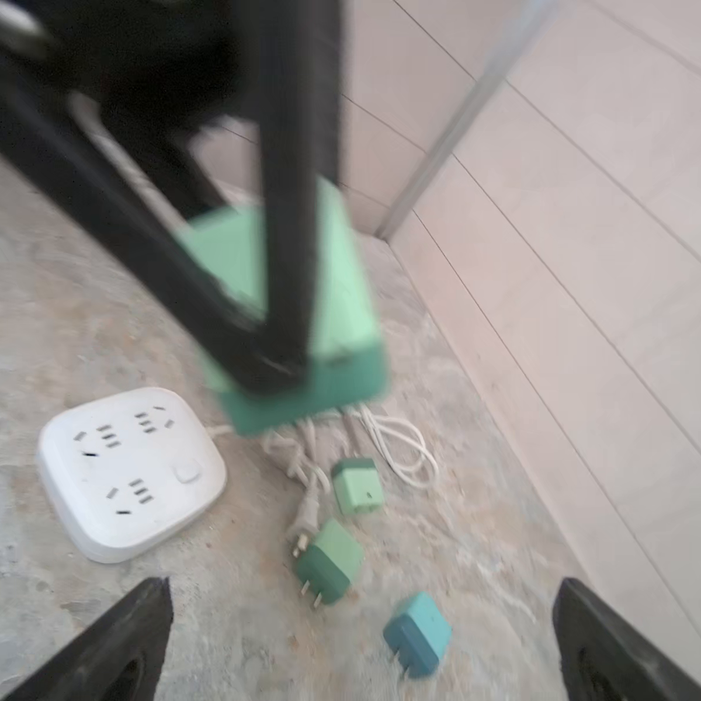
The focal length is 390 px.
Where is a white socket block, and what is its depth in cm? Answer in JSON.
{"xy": [132, 474], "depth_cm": 25.8}
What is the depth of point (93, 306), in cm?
35.0
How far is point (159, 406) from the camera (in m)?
0.296
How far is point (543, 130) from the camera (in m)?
0.637
